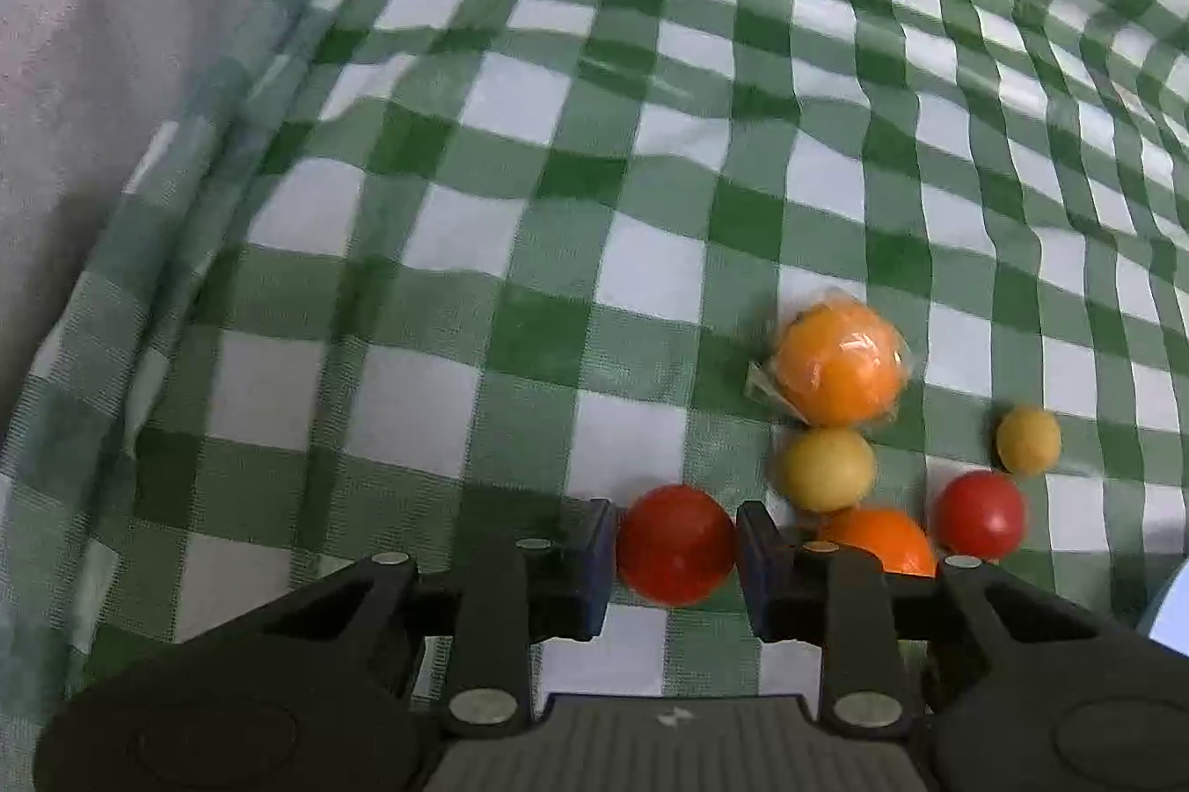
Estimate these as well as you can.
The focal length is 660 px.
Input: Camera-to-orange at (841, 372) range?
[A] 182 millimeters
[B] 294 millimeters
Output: A
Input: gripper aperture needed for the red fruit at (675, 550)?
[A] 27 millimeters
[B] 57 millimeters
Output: A
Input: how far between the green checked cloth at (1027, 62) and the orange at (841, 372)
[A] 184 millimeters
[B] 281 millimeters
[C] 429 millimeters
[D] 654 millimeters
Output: B
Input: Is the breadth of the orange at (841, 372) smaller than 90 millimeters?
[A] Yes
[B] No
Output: A
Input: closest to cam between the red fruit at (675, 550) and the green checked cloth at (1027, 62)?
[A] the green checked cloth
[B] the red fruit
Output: B
